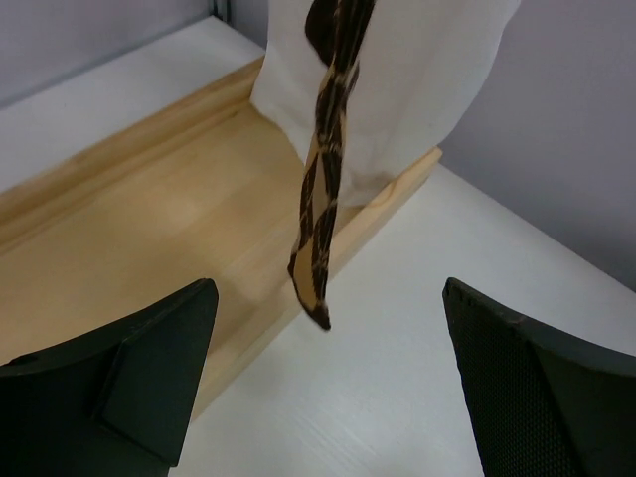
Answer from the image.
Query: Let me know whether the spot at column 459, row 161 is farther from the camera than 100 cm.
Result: no
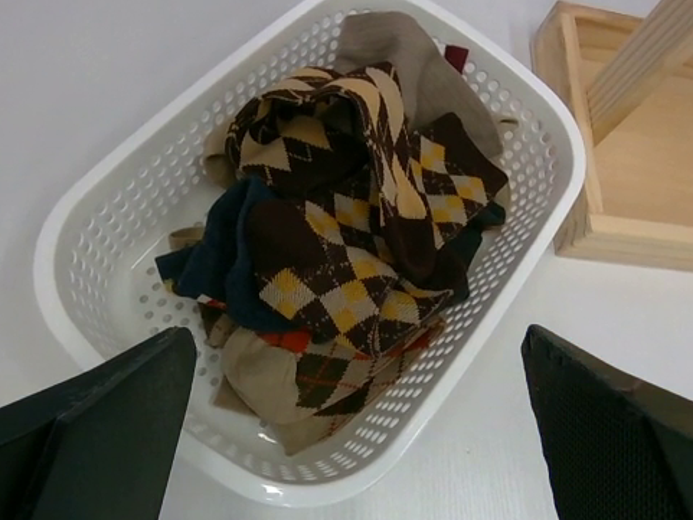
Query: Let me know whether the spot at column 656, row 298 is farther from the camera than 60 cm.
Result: no
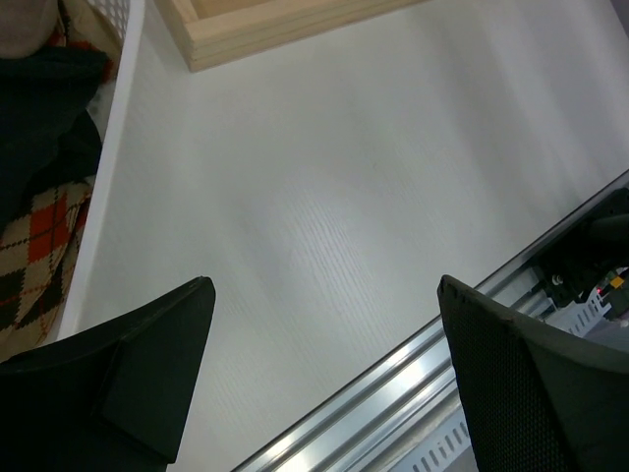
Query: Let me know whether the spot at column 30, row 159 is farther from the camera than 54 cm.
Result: no
